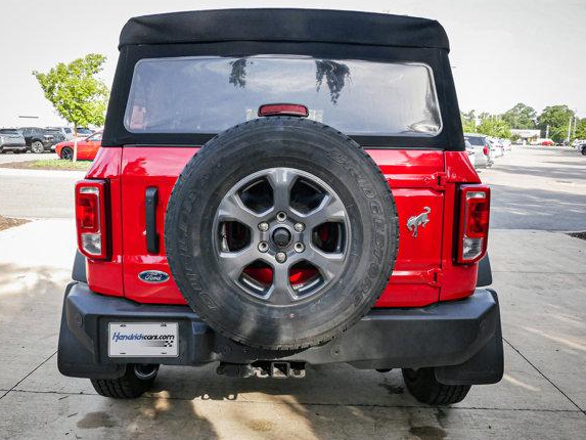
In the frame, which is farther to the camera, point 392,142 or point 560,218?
point 560,218

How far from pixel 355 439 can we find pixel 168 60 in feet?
7.06

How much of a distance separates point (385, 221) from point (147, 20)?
1491 mm

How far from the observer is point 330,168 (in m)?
2.36

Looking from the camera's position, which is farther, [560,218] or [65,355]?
[560,218]

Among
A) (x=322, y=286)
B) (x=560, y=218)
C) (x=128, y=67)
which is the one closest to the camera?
(x=322, y=286)

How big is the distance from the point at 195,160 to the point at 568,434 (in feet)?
8.19

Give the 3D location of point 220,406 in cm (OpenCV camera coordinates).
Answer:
(-43, 109, 346)

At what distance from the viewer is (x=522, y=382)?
3.94 metres

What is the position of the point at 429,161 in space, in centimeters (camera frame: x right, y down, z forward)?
(62, -27, 274)

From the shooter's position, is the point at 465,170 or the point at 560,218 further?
the point at 560,218

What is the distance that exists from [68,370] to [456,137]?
86.4 inches

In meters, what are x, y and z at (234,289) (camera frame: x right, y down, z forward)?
(-0.24, 0.28, 2.39)

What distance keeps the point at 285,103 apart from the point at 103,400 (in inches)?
83.5

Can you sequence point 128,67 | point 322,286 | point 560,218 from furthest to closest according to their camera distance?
point 560,218 → point 128,67 → point 322,286

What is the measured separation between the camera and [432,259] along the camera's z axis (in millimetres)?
2785

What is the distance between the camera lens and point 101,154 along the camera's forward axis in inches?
110

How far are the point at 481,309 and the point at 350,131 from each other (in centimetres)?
105

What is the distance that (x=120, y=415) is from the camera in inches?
131

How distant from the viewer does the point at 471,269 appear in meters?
2.90

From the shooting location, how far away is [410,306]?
2.80m

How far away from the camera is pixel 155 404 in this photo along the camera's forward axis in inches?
137

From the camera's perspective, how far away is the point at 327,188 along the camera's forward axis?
239 centimetres
